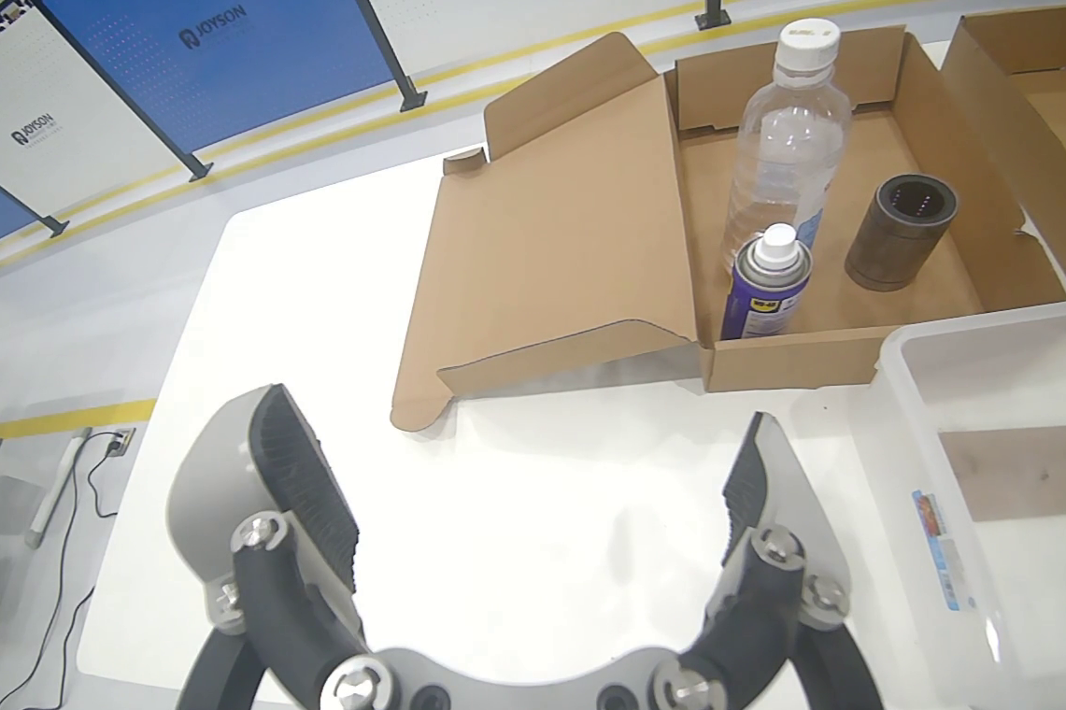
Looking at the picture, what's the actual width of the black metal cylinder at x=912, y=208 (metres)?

0.052 metres

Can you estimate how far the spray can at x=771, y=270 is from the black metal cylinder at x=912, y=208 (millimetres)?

146 millimetres

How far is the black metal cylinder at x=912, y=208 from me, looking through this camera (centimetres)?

29.9 centimetres

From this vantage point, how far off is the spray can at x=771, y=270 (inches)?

10.2 inches

